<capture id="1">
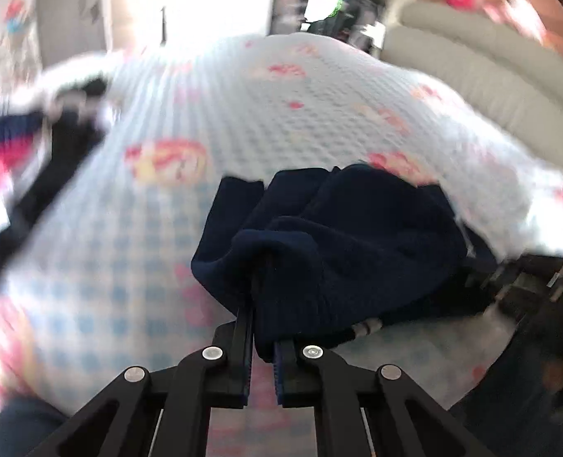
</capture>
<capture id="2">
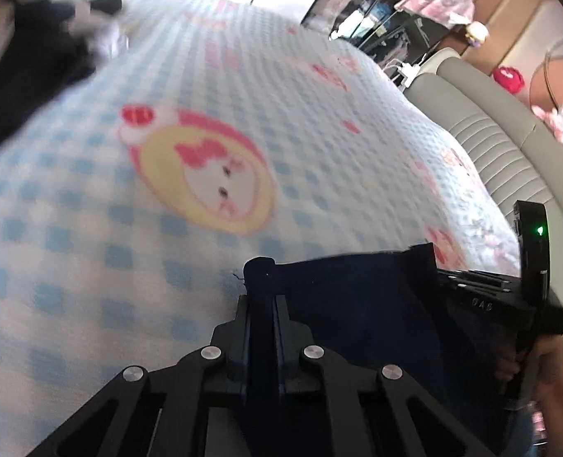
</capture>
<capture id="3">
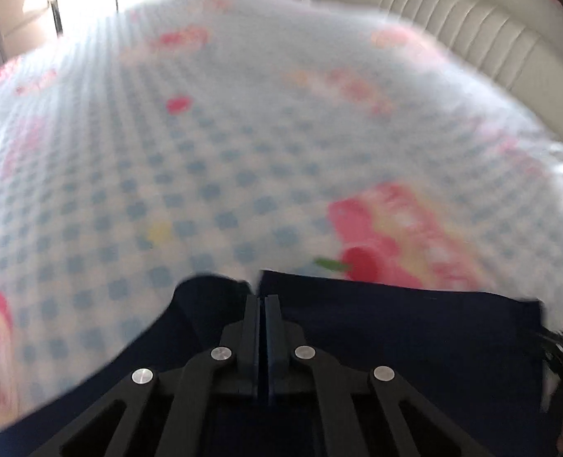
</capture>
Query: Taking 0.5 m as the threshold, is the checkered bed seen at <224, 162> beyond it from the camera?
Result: no
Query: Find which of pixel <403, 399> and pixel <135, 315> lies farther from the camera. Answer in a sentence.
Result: That's pixel <135, 315>.
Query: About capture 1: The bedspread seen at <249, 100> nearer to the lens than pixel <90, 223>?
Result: no
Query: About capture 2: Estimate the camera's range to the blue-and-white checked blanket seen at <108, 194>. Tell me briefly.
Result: 0.117 m from the camera.
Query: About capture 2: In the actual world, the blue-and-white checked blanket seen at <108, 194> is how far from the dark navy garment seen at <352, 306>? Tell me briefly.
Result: approx 0.166 m
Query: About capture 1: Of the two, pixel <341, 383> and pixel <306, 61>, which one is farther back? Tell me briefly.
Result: Looks like pixel <306, 61>.
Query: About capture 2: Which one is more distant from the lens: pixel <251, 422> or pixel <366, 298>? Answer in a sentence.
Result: I think pixel <366, 298>.
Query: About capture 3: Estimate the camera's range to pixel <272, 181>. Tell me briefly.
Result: About 0.196 m.
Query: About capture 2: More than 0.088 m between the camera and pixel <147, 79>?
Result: yes
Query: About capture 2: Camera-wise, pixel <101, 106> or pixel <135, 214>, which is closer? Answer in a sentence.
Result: Pixel <135, 214> is in front.
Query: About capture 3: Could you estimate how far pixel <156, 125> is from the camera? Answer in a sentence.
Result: It's roughly 0.224 m from the lens.
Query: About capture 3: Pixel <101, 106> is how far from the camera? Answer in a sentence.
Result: It's about 0.244 m away.
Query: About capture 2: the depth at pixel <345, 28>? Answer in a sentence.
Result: I'd say 1.533 m.
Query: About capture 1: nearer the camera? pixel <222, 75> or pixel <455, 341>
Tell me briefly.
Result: Going with pixel <455, 341>.
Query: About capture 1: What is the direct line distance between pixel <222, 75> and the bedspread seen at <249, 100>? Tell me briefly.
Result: Looks like 0.225 m.
